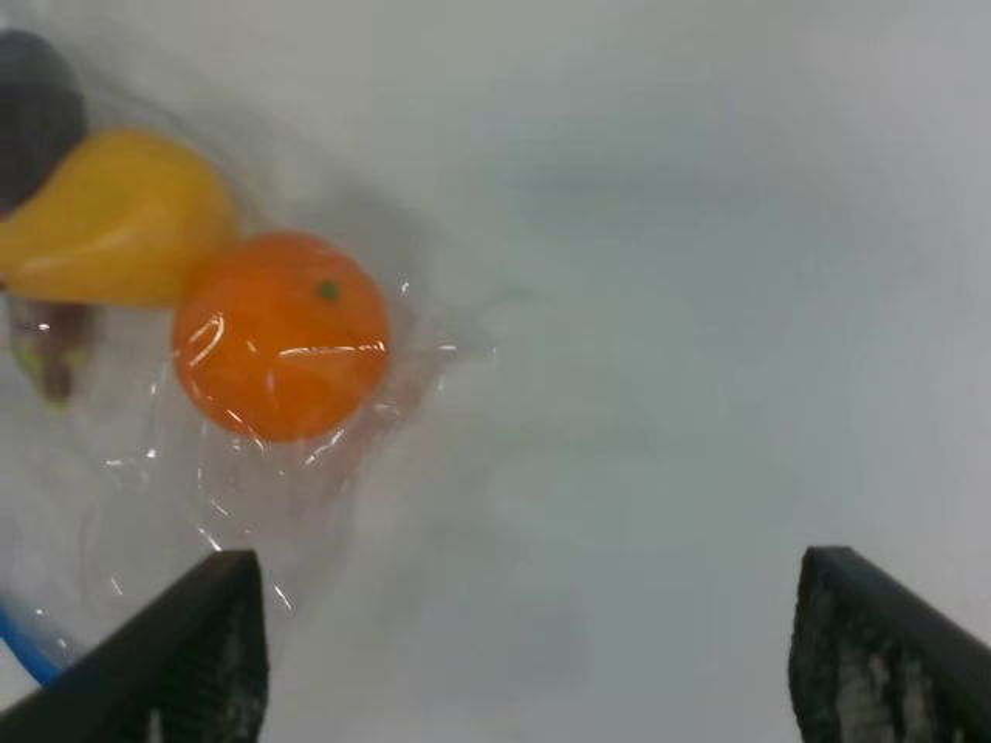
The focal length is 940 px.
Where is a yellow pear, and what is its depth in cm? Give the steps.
Pixel: (132, 209)
Endpoints: (115, 304), (122, 131)
Apparent size = √((122 − 115)² + (304 − 131)²) = 173 px
True size ≈ 6.6 cm
Depth = focal length × true size ÷ apparent size = 940 × 6.6 ÷ 173 = 35.9 cm
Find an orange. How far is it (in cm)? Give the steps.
Pixel: (281, 332)
Endpoints: (205, 414), (355, 264)
Apparent size = √((355 − 205)² + (414 − 264)²) = 212 px
True size ≈ 7.5 cm
Depth = focal length × true size ÷ apparent size = 940 × 7.5 ÷ 212 = 33.3 cm
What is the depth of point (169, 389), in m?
0.382
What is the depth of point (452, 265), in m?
0.397
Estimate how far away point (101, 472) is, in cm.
37.4
